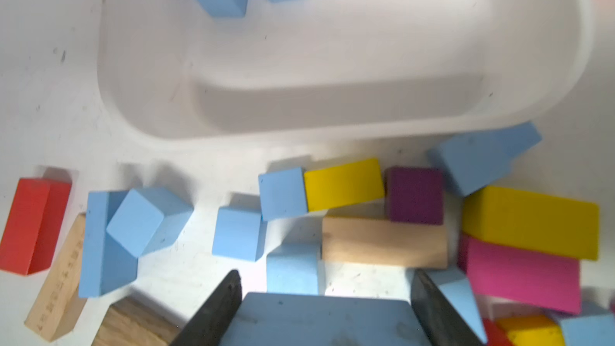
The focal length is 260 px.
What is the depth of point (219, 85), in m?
0.20
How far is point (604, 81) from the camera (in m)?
0.17
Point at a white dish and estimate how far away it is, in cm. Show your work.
Location: (118, 98)
Edges: (100, 26), (591, 26)
Size in pixels = 591 − 100 = 491 px
Real size ≈ 24.4 cm
Distance from the camera = focal length × real size / size in pixels = 260 × 24.4 / 491 = 12.9 cm
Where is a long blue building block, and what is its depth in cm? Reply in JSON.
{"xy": [326, 336], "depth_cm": 7.6}
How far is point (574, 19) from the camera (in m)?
0.12
